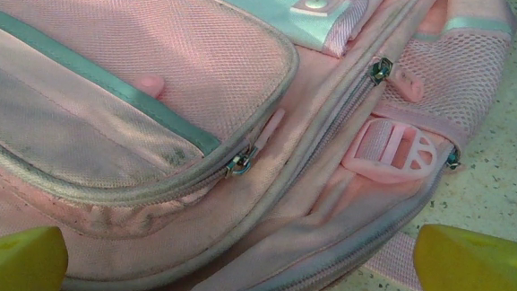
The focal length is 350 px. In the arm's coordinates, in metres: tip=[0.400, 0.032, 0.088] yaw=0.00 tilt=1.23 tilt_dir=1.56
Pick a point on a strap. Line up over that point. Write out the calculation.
Strap: pixel (392, 262)
Where the gripper would land: (235, 282)
Gap right in the picture ≈ 0.077 m
Gap up in the picture ≈ 0.025 m
Picture right, in the arm's axes = (cos(yaw), sin(yaw)) = (cos(0.00), sin(0.00)) = (1.000, 0.000)
Picture up, in the arm's axes = (-sin(yaw), cos(yaw)) = (0.000, 1.000)
Move = gap right * picture right + gap up * picture up = 0.077 * (1.000, 0.000) + 0.025 * (0.000, 1.000) = (0.077, 0.025) m
Goal = tip + move = (0.400, 0.032) + (0.077, 0.025) = (0.477, 0.057) m
Distance to move = sqrt(0.077^2 + 0.025^2) = 0.081 m
Already lined up (within 0.02 m)? 0.081 >= 0.02, so no
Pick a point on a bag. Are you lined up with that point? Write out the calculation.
Bag: pixel (224, 87)
Where the gripper would land: (235, 282)
Gap right in the picture ≈ -0.006 m
Gap up in the picture ≈ 0.084 m
Picture right, in the arm's axes = (cos(yaw), sin(yaw)) = (cos(0.00), sin(0.00)) = (1.000, 0.000)
Picture up, in the arm's axes = (-sin(yaw), cos(yaw)) = (0.000, 1.000)
Move = gap right * picture right + gap up * picture up = -0.006 * (1.000, 0.000) + 0.084 * (0.000, 1.000) = (-0.006, 0.084) m
Goal = tip + move = (0.400, 0.032) + (-0.006, 0.084) = (0.394, 0.116) m
Distance to move = sqrt((-0.006)^2 + 0.084^2) = 0.084 m
Lined up (within 0.02 m)? 0.084 >= 0.02, so no
